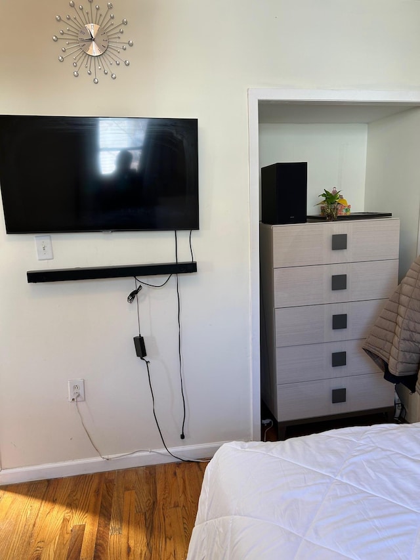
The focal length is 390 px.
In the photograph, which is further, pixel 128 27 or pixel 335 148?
pixel 335 148

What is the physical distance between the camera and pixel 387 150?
98.0 inches

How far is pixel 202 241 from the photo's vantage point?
80.5 inches

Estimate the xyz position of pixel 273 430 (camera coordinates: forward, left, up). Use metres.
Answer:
(2.45, -0.40, -0.94)

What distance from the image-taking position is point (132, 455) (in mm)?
2168

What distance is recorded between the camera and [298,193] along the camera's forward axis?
2.12 metres

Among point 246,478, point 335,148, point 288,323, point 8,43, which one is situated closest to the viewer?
point 246,478

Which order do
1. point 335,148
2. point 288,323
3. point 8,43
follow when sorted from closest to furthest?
point 8,43, point 288,323, point 335,148

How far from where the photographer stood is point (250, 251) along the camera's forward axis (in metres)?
2.09

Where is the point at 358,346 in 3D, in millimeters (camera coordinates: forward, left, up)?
(2311, -876, -391)

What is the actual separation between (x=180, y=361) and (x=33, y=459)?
0.94m

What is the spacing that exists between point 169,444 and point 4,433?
87cm

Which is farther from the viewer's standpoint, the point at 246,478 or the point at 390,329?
the point at 390,329

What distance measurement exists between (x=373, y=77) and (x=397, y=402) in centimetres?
195

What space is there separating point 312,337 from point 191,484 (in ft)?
3.35

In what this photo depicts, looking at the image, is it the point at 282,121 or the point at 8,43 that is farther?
the point at 282,121

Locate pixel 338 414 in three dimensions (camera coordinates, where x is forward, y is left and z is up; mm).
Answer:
(2361, -773, -811)

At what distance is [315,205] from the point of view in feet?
8.79

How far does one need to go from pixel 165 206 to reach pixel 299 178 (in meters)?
0.74

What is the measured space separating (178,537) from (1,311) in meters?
1.34

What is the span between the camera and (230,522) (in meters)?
1.01

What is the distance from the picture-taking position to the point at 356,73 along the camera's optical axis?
2.02 meters

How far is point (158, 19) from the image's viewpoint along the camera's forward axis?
1.83 metres
